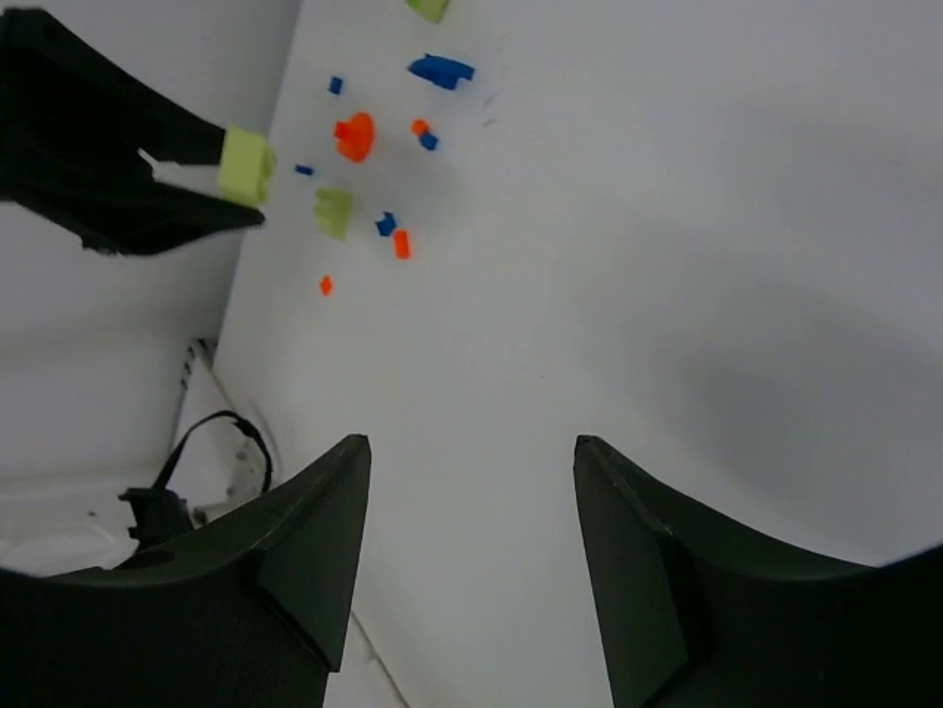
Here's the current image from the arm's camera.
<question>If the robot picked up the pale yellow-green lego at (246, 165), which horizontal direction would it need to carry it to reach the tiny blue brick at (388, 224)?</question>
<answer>Right</answer>
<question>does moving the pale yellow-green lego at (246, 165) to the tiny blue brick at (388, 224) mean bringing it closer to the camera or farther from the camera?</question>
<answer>Farther</answer>
